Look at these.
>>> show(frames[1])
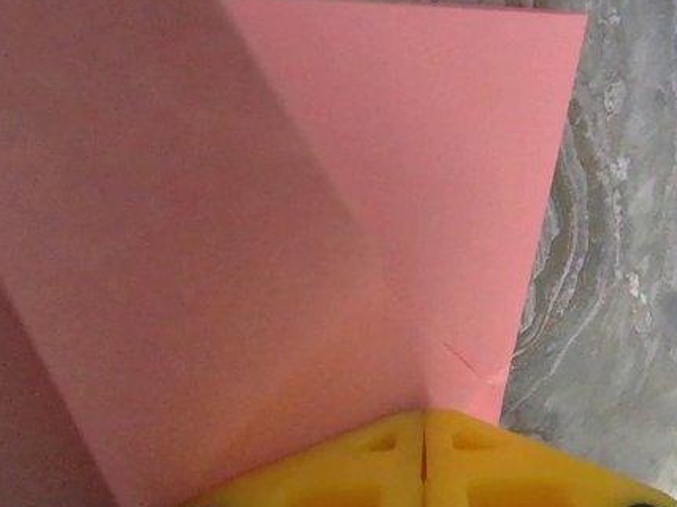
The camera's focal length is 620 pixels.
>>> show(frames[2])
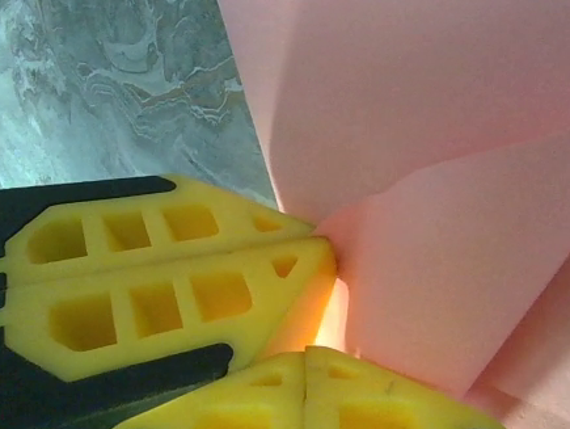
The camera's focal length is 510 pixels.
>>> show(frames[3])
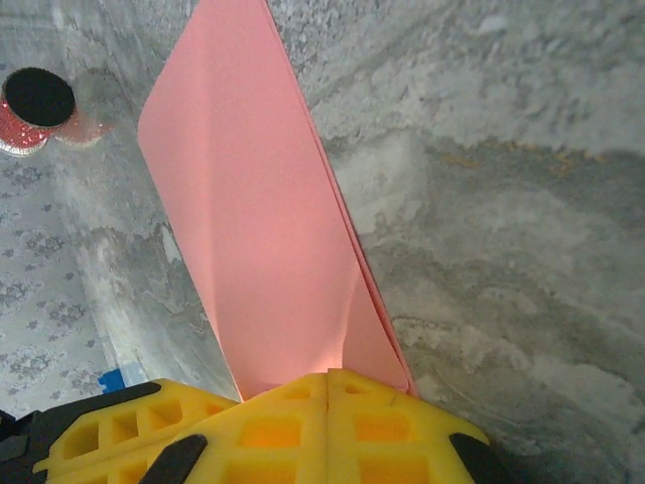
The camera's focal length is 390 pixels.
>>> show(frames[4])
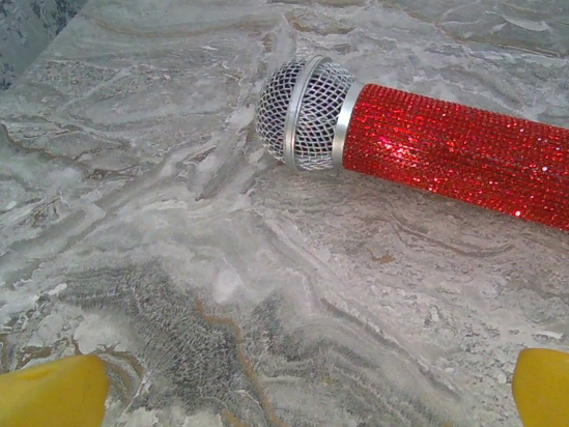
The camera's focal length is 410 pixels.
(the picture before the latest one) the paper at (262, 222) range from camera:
10.2cm
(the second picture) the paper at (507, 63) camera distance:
7.4cm
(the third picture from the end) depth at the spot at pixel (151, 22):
15.5cm
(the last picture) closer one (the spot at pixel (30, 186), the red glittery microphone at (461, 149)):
The red glittery microphone at (461, 149)
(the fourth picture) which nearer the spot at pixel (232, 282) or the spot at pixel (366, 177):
The spot at pixel (232, 282)
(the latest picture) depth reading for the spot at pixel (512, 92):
22.8cm
